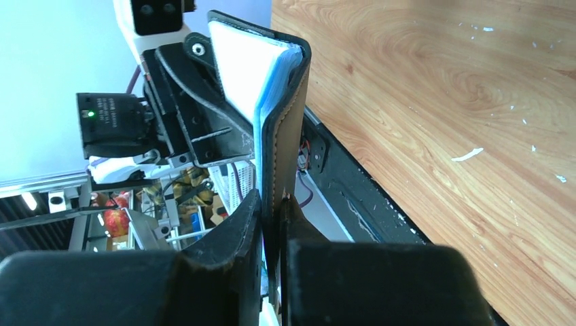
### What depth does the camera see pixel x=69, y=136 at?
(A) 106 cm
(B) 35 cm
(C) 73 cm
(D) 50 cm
(C)

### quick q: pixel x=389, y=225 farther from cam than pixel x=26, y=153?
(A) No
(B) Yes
(A)

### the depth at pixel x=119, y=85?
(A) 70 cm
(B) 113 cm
(A)

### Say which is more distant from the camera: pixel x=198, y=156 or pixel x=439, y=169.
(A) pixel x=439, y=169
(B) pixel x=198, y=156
(A)

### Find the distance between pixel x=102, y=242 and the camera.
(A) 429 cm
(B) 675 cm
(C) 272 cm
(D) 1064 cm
(A)

